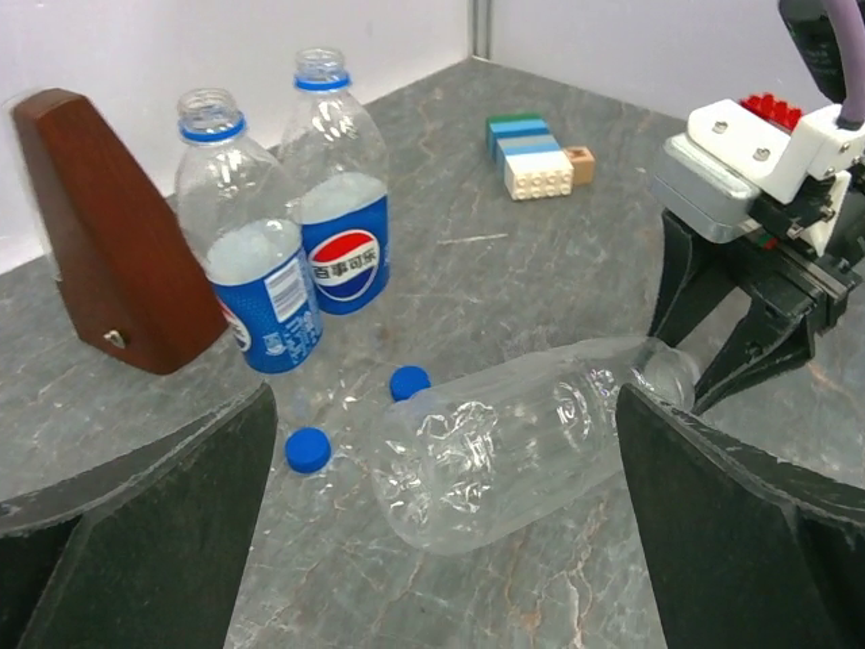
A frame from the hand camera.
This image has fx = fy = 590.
Which lies at a greater distance from the gripper's fingertips, the cap at 307,445 or the small bottle at 235,192?
The cap.
In the image, to move the cap at 307,445 to the blue label at 270,311, is the direction down or up?
Up.
Should the gripper translate right or left in the image frame to increase separation from the blue label at 270,311?
Right.
